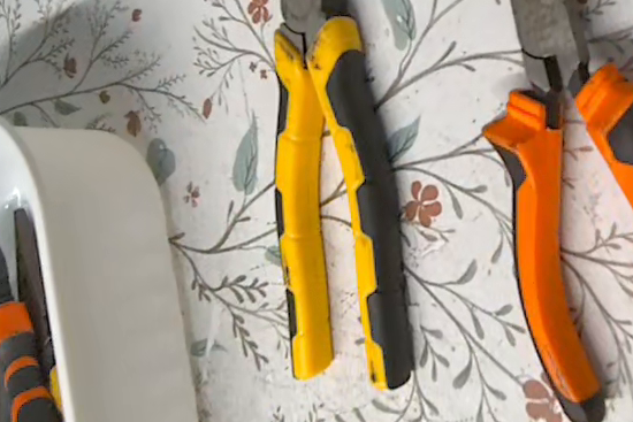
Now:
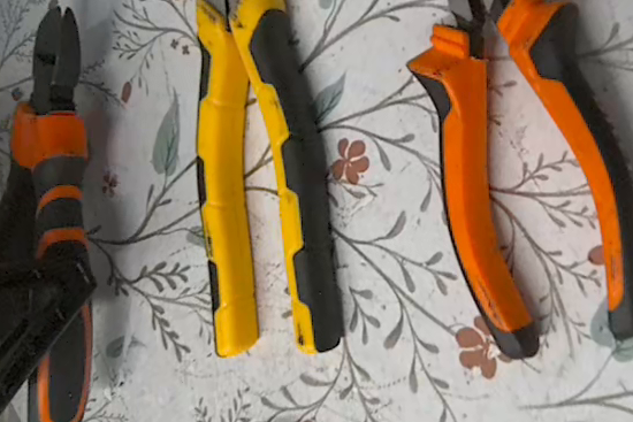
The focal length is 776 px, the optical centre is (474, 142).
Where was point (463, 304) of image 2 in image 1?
[530, 359]
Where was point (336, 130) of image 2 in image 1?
[410, 172]
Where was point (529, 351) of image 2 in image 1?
[594, 418]
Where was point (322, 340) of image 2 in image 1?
[392, 378]
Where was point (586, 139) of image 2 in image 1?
out of view
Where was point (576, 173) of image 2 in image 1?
out of view
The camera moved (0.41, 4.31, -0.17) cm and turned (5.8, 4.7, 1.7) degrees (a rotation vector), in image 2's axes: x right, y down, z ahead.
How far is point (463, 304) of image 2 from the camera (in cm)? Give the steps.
Same point in image 1: (530, 359)
Lens distortion: small, but non-square pixels can throw off triangulation
Estimated depth ~ 25.2 cm
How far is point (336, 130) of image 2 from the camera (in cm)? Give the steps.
Same point in image 1: (410, 172)
Lens distortion: small
Corrected for the turn = (410, 172) rotated by (-5.8, -4.7, -1.7) degrees = (347, 255)
Disparity in y = 255 - 130 = 125 px
Pixels from centre = 255 - 142 = 113 px
Depth = (focal length * move down - pixels from centre * move ahead) / disparity = (776 * 4.31 - 113 * (-0.17)) / 125 = (3344.56 - (-19.21)) / 125 = 3363.77 / 125 = 26.9 cm
